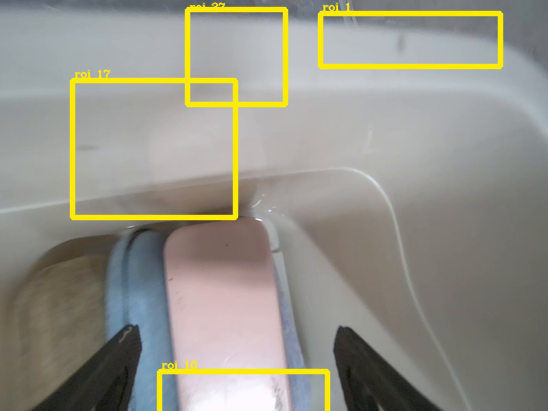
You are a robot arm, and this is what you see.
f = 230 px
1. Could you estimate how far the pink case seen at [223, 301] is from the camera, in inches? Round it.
5 inches
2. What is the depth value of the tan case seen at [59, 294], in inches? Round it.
4 inches
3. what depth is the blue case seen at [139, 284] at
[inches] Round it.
5 inches
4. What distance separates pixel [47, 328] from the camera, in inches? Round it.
4 inches
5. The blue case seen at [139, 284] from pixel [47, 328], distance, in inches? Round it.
2 inches
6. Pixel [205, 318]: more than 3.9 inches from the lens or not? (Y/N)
Y
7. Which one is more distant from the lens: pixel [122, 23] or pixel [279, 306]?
pixel [279, 306]
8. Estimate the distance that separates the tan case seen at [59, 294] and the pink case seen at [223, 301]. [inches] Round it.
4 inches
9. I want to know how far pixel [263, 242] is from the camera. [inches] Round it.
6 inches
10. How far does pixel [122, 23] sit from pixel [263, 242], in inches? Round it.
5 inches
